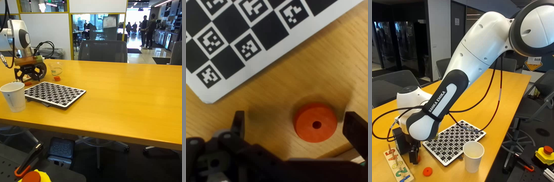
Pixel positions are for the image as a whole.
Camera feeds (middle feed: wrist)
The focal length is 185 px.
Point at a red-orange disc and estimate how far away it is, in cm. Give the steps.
Pixel: (316, 131)
Opposite edges: (293, 124), (337, 121)
Size in the image = sqrt((337 - 293)^2 + (124 - 121)^2) = 44 px
Actual size ≈ 3.8 cm
Distance = focal length * actual size / size in the image = 185 * 3.8 / 44 = 16.0 cm
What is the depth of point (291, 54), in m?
0.150
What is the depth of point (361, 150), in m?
0.133
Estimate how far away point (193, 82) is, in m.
0.153
